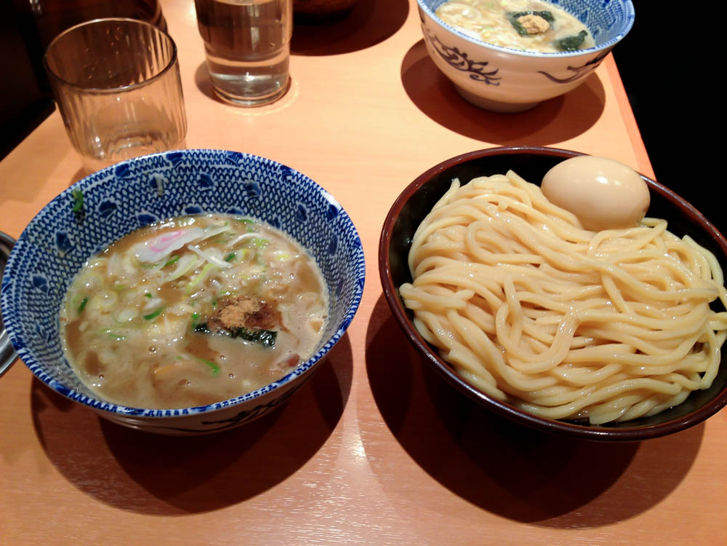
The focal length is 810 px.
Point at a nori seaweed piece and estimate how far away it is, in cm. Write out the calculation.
Location: (243, 334)
Edge pixels: (194, 327), (275, 338)
Apparent size = sqrt((275 - 194)^2 + (338 - 327)^2) = 82 px
Physical size ≈ 3.7 cm
Depth = focal length * physical size / apparent size = 810 * 3.7 / 82 = 36.5 cm
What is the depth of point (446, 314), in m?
0.369
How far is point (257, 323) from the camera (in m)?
0.371
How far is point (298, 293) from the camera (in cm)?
38.5
